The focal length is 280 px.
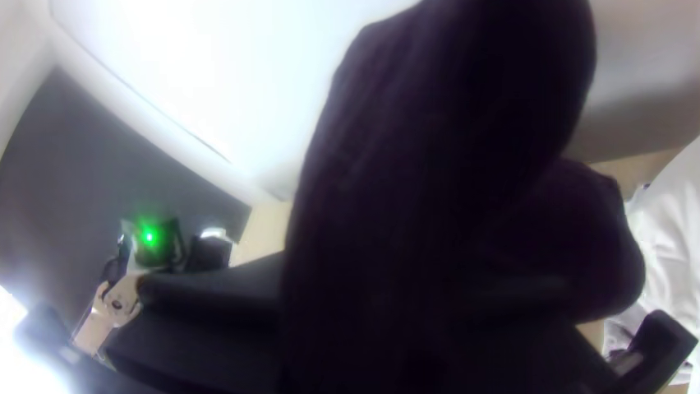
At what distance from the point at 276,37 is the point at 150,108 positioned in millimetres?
839

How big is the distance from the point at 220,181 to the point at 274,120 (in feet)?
3.043

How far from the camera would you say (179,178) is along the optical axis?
4.929 feet

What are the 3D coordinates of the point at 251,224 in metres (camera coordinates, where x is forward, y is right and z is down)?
(0.838, -0.303, 0.088)

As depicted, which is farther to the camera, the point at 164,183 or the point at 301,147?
the point at 164,183

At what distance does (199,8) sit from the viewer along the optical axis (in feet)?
1.406

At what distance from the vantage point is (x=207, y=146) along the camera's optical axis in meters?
1.072

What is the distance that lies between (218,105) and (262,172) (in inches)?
16.18

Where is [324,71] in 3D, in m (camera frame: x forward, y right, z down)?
(0.522, -0.051, -0.249)

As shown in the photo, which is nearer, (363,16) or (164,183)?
(363,16)

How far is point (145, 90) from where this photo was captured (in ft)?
2.661

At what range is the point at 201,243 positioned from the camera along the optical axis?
0.272 meters

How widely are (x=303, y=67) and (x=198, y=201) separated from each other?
139.0 cm

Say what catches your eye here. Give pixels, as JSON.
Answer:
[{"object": "t-shirt", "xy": [453, 167]}]

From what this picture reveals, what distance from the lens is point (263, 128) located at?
802 millimetres

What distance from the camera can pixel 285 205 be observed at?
0.751 meters

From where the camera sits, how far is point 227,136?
0.930 m

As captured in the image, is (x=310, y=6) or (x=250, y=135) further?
(x=250, y=135)
